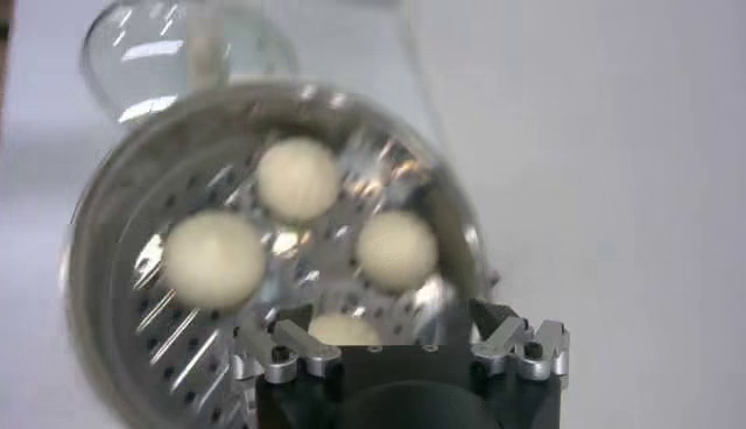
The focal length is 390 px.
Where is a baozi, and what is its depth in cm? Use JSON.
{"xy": [300, 178], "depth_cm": 32.6}
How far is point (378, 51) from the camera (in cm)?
71.8
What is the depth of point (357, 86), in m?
0.663
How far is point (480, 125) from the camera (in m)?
0.630
